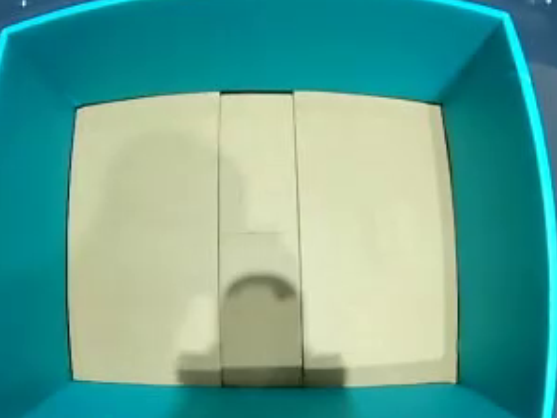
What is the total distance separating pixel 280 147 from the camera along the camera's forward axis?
348 millimetres

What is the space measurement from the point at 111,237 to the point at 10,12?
1.229 ft

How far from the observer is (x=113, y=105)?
0.354m

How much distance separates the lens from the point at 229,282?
1.063ft

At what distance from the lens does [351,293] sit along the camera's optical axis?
0.324m

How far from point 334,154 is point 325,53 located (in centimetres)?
9.1

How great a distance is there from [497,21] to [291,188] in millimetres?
220

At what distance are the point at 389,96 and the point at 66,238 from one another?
327 mm

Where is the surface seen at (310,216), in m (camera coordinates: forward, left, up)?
(0.336, -0.027, -0.006)

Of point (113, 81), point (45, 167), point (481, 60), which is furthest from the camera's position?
point (113, 81)

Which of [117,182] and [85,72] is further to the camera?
[117,182]

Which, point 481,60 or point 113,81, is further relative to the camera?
point 113,81

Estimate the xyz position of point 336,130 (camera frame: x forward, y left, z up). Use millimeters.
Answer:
(352, -51, 72)

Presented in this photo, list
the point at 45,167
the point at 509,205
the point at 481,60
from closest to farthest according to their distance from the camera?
1. the point at 509,205
2. the point at 481,60
3. the point at 45,167

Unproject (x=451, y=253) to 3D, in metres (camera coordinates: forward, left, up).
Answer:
(0.334, -0.155, -0.036)

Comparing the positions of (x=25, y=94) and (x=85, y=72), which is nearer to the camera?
(x=25, y=94)

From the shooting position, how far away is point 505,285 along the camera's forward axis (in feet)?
0.825

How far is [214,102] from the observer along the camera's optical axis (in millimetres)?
355

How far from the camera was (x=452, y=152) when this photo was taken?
0.344m

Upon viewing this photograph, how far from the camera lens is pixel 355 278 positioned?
1.071 feet

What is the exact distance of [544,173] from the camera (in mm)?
212

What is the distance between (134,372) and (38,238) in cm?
14.1

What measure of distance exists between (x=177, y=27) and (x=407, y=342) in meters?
0.315
